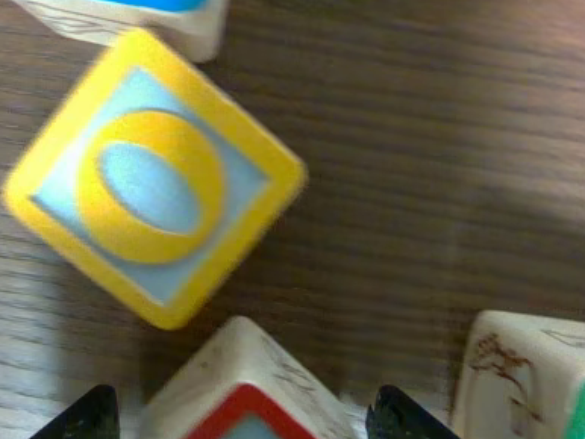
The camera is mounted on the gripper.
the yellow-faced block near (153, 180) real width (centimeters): 3.0
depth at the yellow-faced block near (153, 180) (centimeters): 6.4
